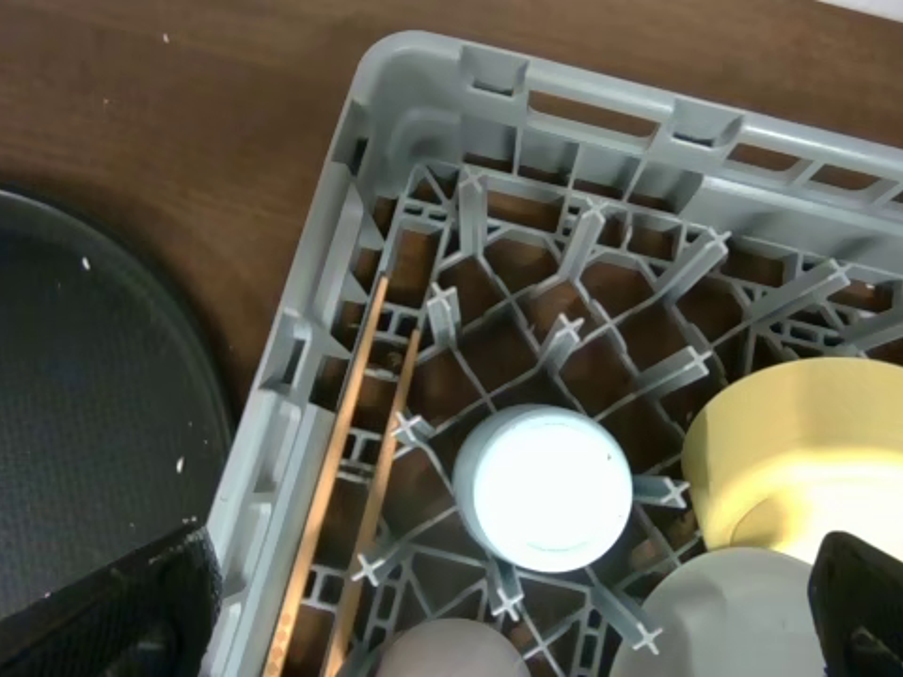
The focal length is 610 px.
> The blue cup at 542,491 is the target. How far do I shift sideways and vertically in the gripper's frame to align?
right by 1.2 centimeters; down by 6.7 centimeters
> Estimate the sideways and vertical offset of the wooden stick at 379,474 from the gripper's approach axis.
left by 6.3 centimeters; down by 11.3 centimeters
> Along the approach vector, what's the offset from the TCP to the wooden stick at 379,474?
17.0 centimeters
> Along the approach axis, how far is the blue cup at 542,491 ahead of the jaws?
10.0 centimeters
